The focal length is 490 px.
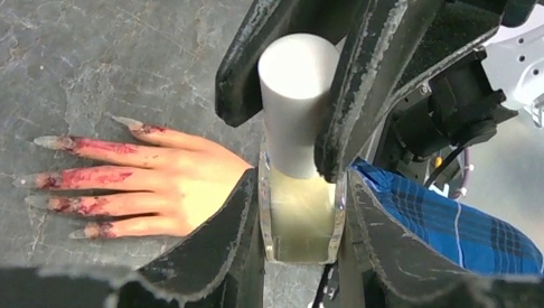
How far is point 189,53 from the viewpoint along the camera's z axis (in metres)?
0.476

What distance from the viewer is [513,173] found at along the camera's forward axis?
2.286 feet

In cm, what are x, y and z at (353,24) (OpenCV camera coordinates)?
(1.4, -2.3, 8.2)

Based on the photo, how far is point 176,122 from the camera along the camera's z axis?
0.439m

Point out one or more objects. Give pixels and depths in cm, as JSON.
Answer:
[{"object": "smooth white cap", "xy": [298, 100], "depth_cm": 8.4}]

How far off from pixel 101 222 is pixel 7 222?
0.194 ft

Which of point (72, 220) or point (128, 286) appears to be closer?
point (128, 286)

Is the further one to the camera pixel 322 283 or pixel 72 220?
pixel 322 283

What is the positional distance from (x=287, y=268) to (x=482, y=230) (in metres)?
0.227

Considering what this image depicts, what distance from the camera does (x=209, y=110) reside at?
1.515 feet

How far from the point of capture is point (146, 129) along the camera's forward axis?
15.73 inches

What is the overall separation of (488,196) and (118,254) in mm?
488

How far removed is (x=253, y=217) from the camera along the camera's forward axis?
0.105m

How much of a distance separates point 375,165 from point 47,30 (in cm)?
34.6

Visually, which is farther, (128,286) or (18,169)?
(18,169)

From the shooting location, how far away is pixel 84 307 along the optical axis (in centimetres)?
3.5

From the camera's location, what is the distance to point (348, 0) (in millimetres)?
95

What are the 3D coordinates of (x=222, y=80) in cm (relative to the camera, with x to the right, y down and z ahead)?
(-0.9, -1.4, 9.1)
